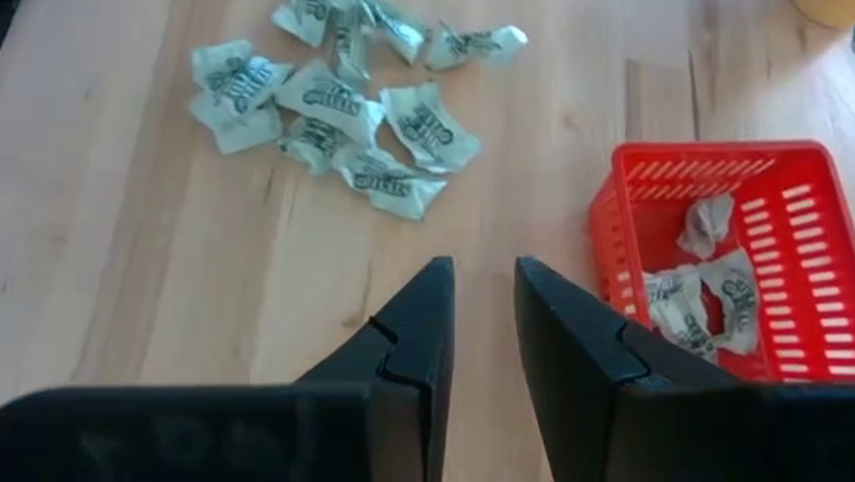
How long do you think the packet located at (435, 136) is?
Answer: About 53 millimeters
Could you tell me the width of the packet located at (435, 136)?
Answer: About 27 millimeters
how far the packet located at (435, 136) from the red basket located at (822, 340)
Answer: About 208 millimeters
